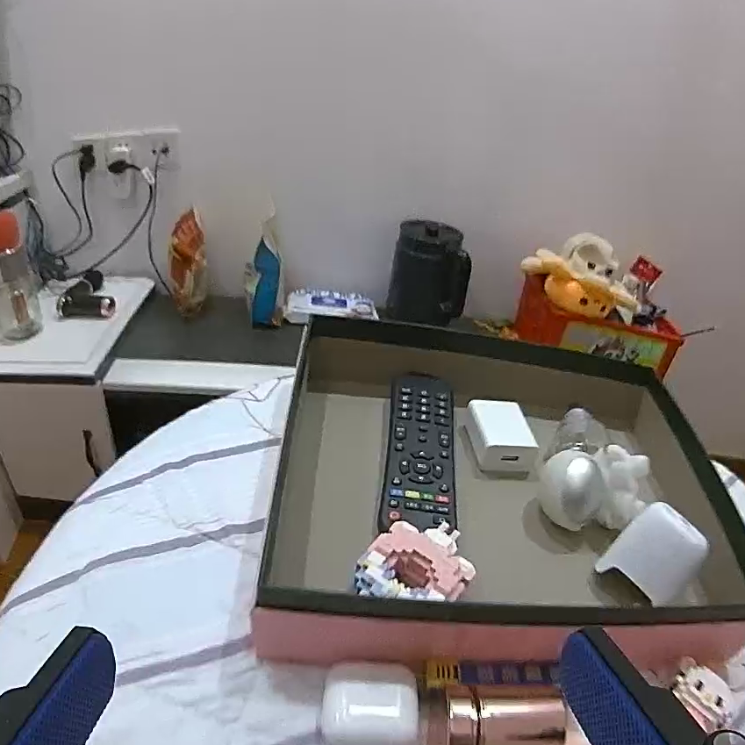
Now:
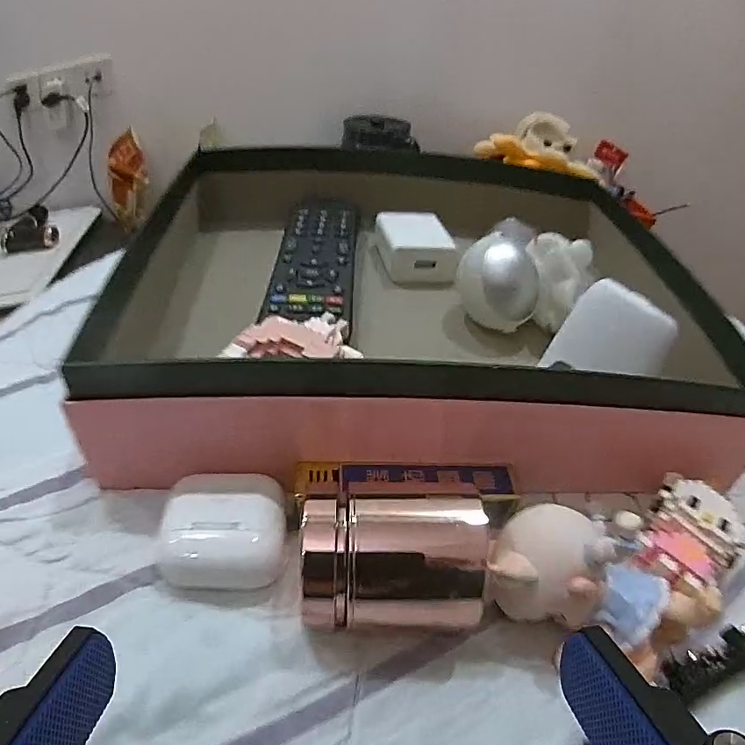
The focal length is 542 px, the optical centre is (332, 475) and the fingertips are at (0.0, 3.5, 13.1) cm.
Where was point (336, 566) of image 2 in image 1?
out of view
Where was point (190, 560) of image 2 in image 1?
[352, 736]
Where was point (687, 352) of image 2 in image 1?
[715, 567]
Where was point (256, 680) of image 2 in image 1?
out of view
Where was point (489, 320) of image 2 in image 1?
[561, 521]
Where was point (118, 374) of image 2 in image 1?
[300, 596]
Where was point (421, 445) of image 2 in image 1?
[517, 650]
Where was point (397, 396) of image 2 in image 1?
[507, 624]
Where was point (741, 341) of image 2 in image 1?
out of view
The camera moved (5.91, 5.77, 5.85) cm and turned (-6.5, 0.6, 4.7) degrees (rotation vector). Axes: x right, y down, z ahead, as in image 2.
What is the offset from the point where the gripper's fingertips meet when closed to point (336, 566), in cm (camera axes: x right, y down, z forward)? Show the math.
Match in image 1: out of view, so can't triangulate
Estimated depth ≈ 14.3 cm
Right of the camera = (x − centre x) × depth / focal length = (336 − 332) × 14.3 / 542 = 0.1 cm
Down from the camera = (y − centre y) × depth / focal length = (566 − 475) × 14.3 / 542 = 2.4 cm
From the fingertips = (right, down, depth) − fingertips = (0.1, 2.4, 14.3) − (0.0, 3.5, 13.1) = (0.1, -1.1, 1.2) cm
Is that point where the fingertips would close? maybe
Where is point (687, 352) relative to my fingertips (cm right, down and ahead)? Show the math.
Match in image 1: (715, 567)
Lens distortion: too large to triangulate
Estimated depth ≈ 23.0 cm
Right of the camera ≈ 18.3 cm
Down from the camera ≈ -6.3 cm
From the fingertips = (right, down, depth) − fingertips = (18.3, -6.3, 23.0) − (0.0, 3.5, 13.1) = (18.3, -9.8, 9.9) cm
Is that point where the fingertips would close? no
